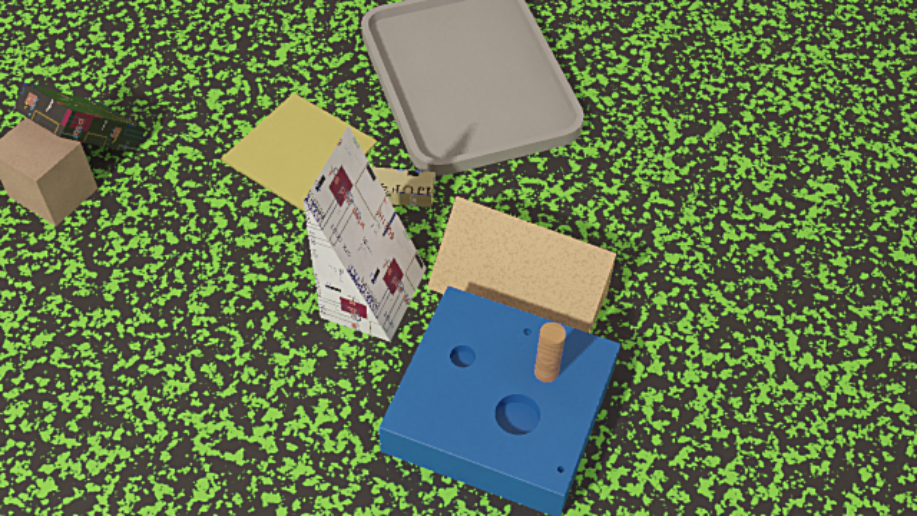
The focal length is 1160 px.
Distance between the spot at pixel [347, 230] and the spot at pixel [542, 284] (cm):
15
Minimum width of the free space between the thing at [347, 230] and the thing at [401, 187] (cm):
4
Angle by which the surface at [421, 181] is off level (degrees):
0
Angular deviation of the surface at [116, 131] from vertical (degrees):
0
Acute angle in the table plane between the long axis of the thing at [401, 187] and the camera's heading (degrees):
86
